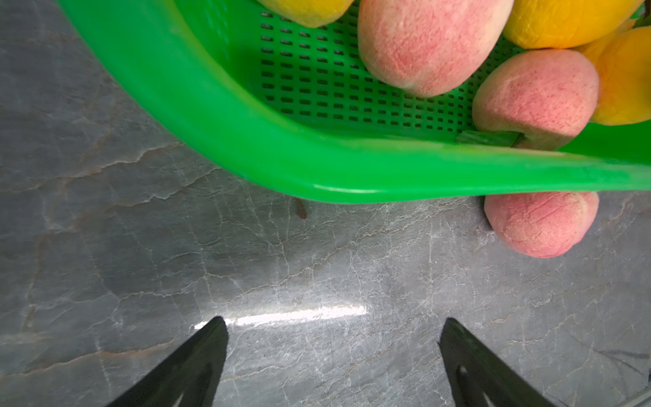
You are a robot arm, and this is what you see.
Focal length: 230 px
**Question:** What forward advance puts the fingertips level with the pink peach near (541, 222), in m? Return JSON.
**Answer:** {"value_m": 0.081}

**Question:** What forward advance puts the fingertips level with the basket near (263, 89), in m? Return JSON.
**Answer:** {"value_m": 0.089}

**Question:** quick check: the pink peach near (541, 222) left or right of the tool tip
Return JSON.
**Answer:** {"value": "right"}

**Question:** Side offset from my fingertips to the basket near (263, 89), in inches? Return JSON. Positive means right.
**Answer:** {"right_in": -1.6}

